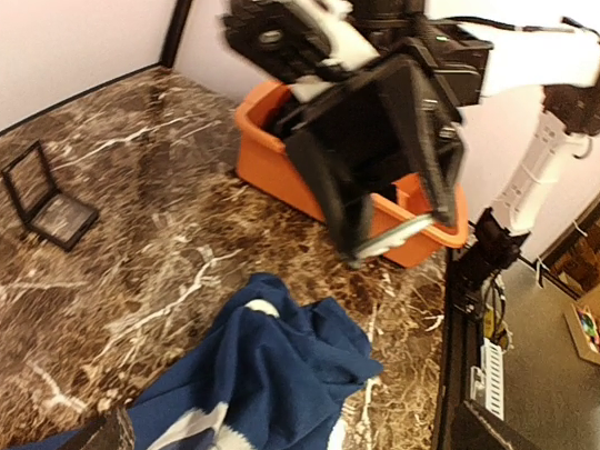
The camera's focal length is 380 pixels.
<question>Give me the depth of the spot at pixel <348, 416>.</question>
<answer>approximately 0.368 meters</answer>
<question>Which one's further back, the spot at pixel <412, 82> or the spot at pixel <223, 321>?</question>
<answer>the spot at pixel <223, 321></answer>
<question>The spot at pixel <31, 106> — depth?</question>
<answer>approximately 0.502 meters</answer>
